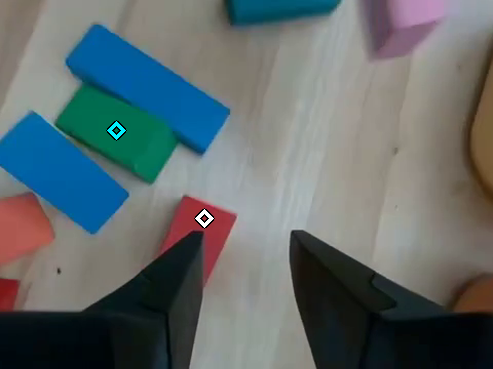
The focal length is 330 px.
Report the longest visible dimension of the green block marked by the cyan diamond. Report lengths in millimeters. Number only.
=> 62
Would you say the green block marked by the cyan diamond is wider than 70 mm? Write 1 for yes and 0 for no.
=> 0
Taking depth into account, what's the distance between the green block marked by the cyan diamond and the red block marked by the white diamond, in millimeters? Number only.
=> 66
